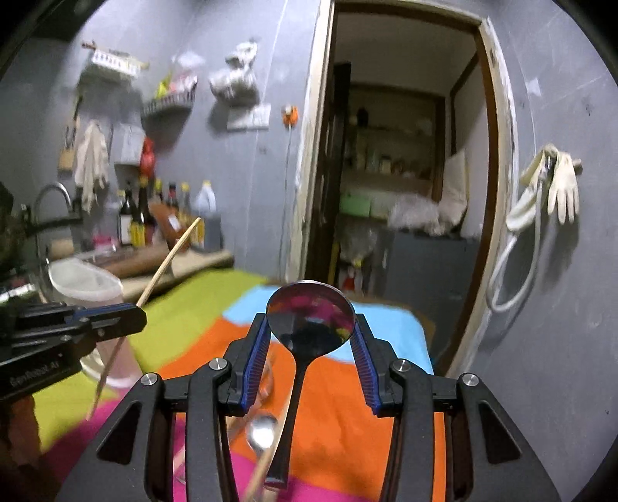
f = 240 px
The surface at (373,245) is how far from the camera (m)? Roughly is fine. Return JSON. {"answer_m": 1.95}
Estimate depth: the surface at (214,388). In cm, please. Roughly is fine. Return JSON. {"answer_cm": 7}
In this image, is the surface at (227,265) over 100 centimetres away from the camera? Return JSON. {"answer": false}
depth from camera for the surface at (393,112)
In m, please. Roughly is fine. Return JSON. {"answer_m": 1.71}
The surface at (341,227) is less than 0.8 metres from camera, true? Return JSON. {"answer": false}
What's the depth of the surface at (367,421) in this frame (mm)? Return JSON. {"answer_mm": 211}
